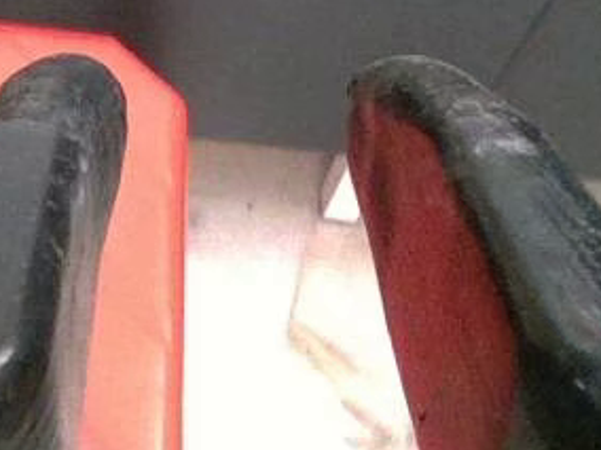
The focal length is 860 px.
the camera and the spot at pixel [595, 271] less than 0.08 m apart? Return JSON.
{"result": true}
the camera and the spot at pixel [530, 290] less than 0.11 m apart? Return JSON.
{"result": true}
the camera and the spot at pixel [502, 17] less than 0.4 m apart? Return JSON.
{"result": false}
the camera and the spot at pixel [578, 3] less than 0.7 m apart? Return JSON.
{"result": true}
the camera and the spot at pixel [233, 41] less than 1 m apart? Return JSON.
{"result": true}
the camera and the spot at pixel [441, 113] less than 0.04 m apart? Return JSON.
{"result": false}
